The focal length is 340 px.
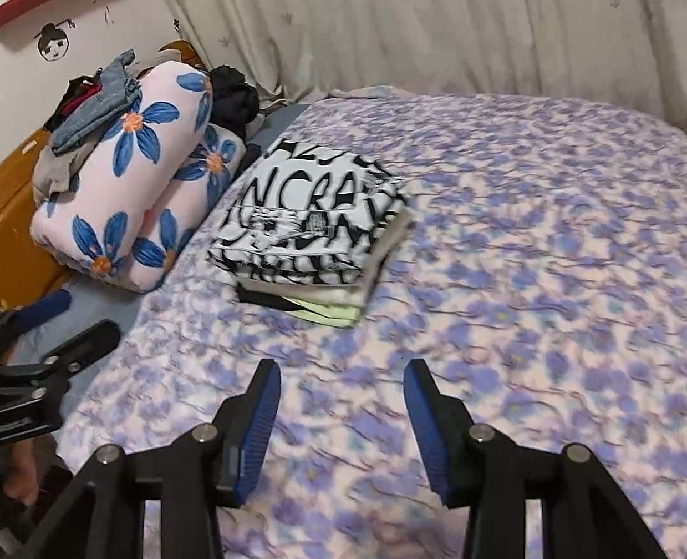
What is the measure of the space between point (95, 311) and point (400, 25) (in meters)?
1.39

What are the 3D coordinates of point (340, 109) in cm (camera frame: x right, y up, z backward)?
(-0.9, 62.7, -114.1)

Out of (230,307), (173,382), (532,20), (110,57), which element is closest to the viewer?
(173,382)

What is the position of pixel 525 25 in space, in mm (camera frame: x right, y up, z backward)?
(619, 857, -780)

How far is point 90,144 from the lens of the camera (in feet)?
2.00

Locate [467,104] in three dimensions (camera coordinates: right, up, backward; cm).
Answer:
(40.9, 57.8, -96.1)

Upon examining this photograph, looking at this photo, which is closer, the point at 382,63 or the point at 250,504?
the point at 250,504

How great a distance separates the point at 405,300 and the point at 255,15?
125.3 centimetres

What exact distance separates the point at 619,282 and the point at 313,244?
51.7 centimetres

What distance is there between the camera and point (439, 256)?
58.2 cm

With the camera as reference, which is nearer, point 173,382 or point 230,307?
point 173,382

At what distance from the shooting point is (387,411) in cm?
43.4

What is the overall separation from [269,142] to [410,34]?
669mm

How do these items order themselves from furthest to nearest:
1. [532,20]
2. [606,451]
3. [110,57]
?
[110,57], [532,20], [606,451]

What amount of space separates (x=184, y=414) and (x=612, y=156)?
1094mm

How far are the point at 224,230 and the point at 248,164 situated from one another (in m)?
0.55

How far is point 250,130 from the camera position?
122.7 cm

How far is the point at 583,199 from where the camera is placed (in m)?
0.56

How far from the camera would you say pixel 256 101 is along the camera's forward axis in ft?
3.53

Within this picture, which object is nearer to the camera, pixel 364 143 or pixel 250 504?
pixel 250 504

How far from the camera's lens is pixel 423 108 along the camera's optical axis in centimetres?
99.7

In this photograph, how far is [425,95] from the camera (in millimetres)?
1163

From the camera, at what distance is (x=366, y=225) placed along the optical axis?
0.51m
